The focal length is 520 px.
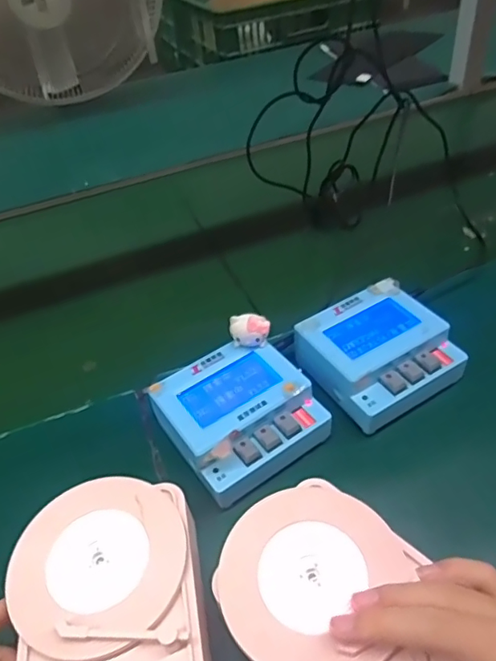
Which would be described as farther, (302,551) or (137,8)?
(137,8)

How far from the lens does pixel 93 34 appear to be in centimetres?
97.3

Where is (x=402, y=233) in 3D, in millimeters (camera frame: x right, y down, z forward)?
(183, -115, 620)

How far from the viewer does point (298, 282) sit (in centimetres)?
62.2

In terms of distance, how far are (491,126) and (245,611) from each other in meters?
0.879

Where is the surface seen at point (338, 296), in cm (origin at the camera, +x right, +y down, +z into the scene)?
(10.7, -4.0, 61.9)

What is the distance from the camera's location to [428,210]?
0.606m

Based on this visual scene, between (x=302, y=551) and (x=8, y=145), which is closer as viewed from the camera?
(x=302, y=551)

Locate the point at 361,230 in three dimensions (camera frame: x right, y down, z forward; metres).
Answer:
(0.136, -0.120, 0.628)

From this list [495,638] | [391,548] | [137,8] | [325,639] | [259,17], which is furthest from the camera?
[259,17]

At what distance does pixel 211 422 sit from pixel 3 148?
0.820 metres

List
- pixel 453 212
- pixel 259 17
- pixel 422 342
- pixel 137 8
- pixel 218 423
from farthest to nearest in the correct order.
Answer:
pixel 259 17
pixel 137 8
pixel 453 212
pixel 422 342
pixel 218 423

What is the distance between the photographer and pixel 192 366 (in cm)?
40.6

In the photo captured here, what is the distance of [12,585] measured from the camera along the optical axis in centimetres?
29.4

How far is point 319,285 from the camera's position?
62.1cm

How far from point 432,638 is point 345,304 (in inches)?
10.24

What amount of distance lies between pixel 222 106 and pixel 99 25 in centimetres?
29.5

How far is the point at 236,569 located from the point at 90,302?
0.460 meters

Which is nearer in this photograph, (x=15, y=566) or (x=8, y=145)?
(x=15, y=566)

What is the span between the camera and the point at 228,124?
0.861 meters

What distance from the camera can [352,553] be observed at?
29.3 centimetres

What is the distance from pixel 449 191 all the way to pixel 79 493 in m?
0.510

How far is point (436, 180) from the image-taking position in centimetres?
60.7
